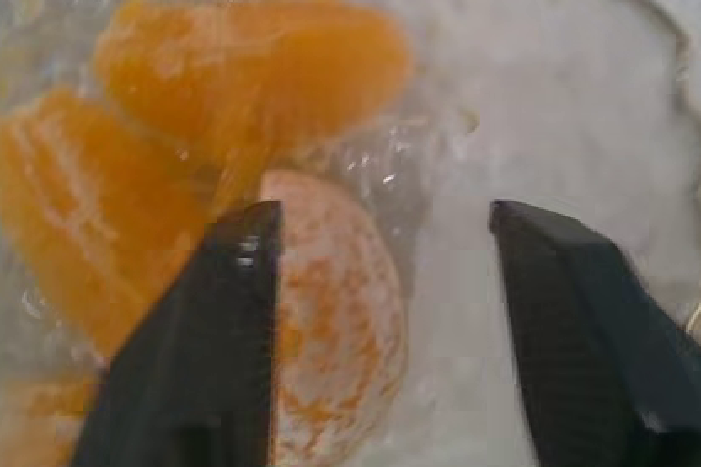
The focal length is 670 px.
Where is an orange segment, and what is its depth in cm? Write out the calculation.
Position in the image: (91, 201)
Edges: (27, 264), (148, 142)
Size in the image = √((148 - 27)² + (264 - 142)²) = 172 px
Physical size ≈ 3.3 cm
Depth = focal length × physical size / size in the image = 670 × 3.3 / 172 = 12.9 cm
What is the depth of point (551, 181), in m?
0.153
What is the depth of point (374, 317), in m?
0.134
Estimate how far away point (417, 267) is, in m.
0.150
